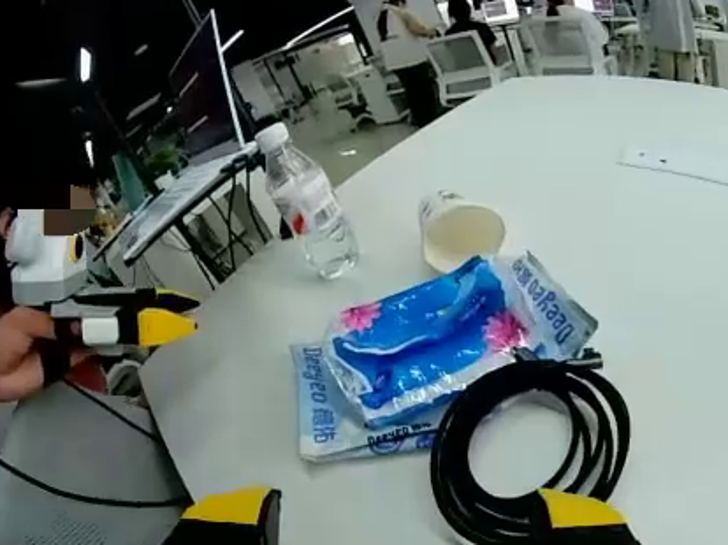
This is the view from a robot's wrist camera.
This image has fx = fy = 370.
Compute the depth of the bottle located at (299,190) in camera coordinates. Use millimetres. 332 mm
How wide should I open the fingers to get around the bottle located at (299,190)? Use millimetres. 56 mm
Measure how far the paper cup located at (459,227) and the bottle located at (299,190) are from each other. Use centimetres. 15.4 cm
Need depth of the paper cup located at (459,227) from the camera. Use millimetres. 315 mm
